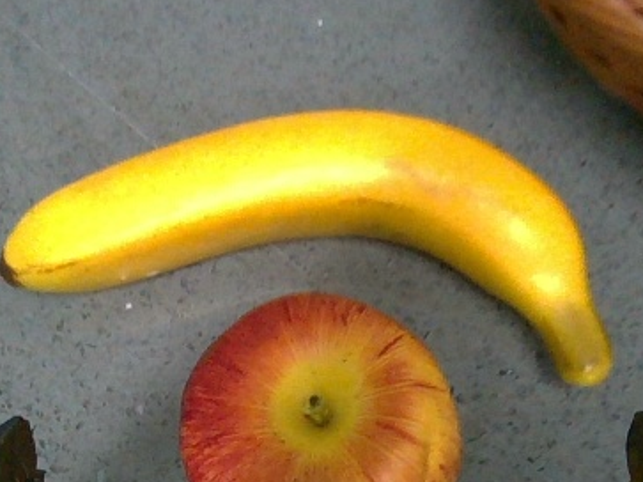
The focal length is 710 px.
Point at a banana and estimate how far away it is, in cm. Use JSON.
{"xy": [420, 185], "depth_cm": 21.4}
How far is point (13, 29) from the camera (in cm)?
32.3
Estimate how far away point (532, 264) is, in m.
0.205
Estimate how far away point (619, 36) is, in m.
0.205
